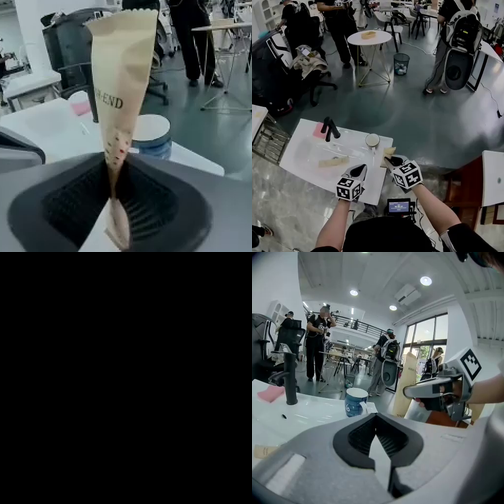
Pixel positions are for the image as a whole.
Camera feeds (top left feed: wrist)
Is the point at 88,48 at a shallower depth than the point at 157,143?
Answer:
nope
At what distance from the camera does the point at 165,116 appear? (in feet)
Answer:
4
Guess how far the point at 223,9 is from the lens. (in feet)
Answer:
8
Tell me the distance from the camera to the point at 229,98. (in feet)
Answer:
4
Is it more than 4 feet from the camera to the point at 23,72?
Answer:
yep
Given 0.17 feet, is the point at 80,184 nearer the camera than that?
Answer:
nope
